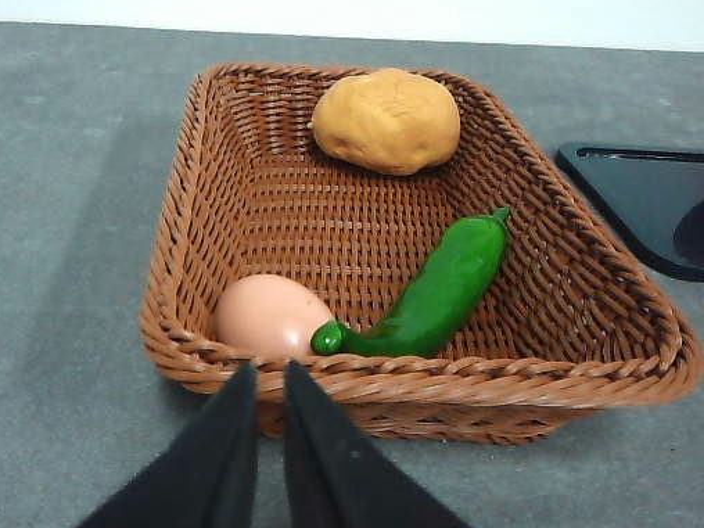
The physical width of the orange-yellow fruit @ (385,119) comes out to 6.3cm.
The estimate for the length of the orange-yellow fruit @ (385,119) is 9.3cm.
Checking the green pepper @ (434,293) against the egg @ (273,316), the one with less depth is the egg.
